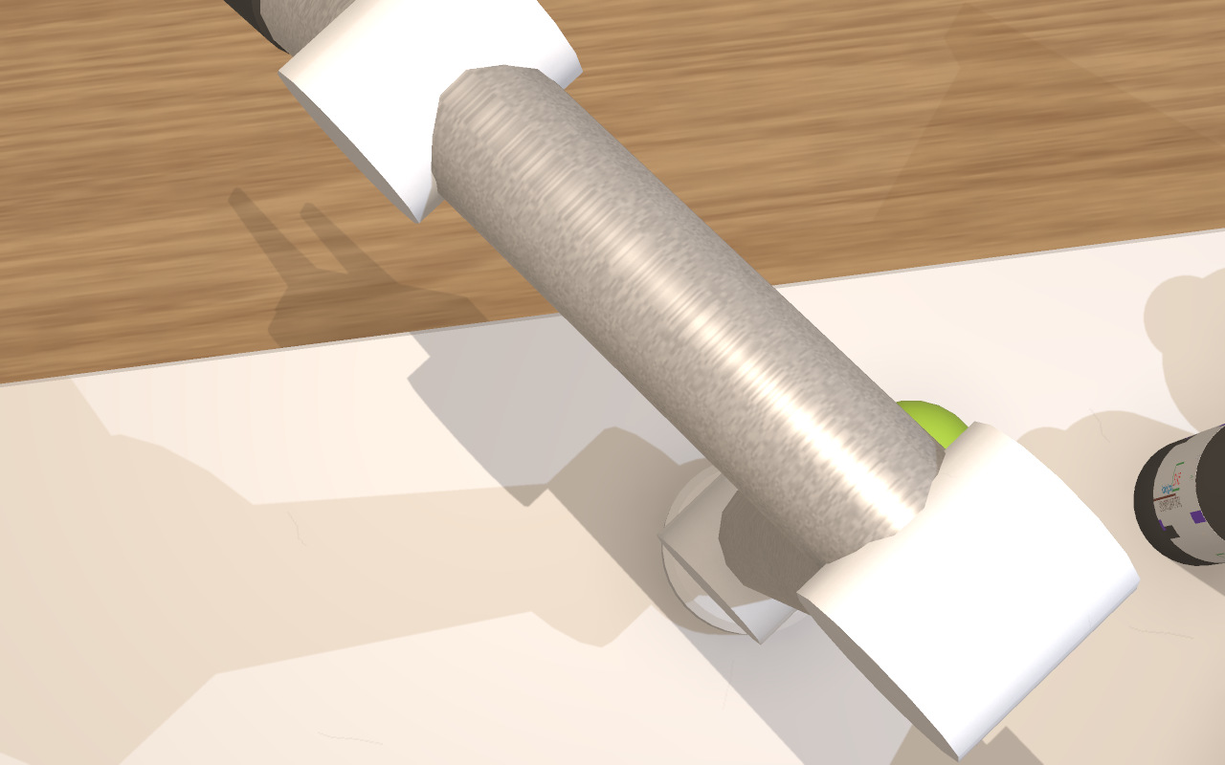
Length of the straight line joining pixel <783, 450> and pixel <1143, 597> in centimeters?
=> 51.4
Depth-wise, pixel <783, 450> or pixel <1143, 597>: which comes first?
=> pixel <783, 450>
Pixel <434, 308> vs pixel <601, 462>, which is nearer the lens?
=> pixel <601, 462>
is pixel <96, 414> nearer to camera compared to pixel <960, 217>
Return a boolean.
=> True
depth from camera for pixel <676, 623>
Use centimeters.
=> 108.0
